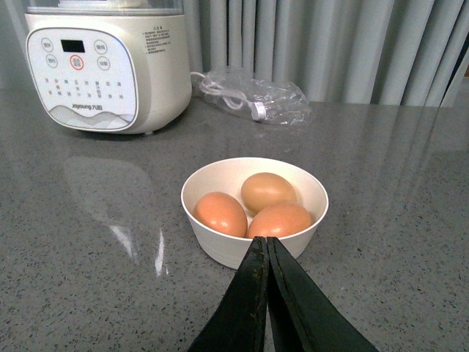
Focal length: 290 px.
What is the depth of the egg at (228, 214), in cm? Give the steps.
Physical size ≈ 4.3 cm
Endpoints: (197, 202), (247, 222)
Size in the image = √((247 − 197)² + (222 − 202)²) = 54 px
Distance = focal length × physical size ÷ size in the image = 290 × 4.3 ÷ 54 = 23.1 cm
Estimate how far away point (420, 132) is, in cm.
49.0
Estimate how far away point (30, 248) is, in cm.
24.2
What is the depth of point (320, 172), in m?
0.363
